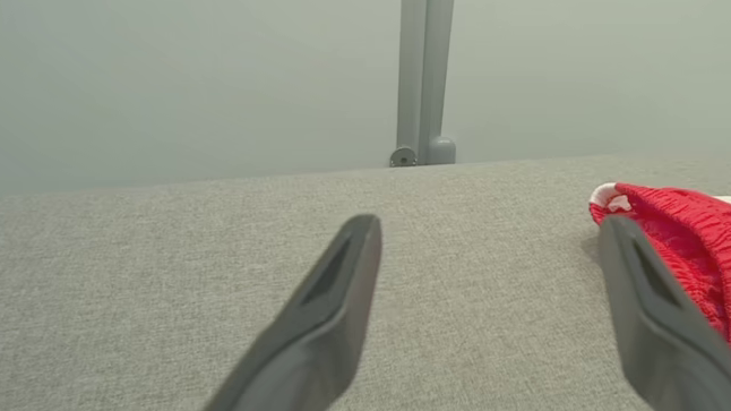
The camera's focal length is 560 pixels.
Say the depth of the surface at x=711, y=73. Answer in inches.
Around 31.3 inches
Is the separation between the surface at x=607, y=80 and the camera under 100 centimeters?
Yes
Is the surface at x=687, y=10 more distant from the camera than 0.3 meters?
Yes
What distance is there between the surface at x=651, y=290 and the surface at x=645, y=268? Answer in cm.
Around 0.7 centimeters
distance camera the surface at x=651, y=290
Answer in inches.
Around 3.1 inches
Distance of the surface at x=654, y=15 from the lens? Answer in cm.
Around 73.3 centimeters
